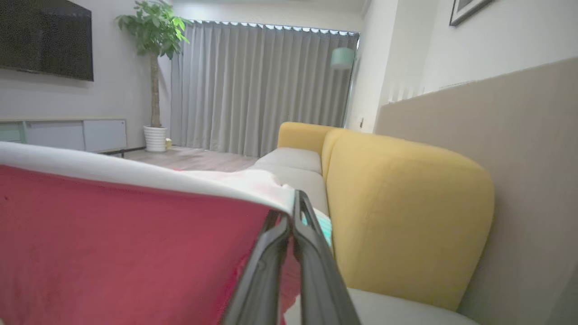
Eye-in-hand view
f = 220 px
| the surface at column 256, row 18-the yellow backrest located at column 406, row 217 closer to camera | the yellow backrest located at column 406, row 217 |
| the surface at column 244, row 83 z-depth | 370 centimetres |
| the surface at column 381, row 225 distance from lens | 52 centimetres |
| the surface at column 67, row 21 range from camera | 200 centimetres |
| the surface at column 443, row 283/the surface at column 387, row 130 closer to camera | the surface at column 443, row 283 |
| distance camera to the surface at column 328, row 55 | 347 centimetres |
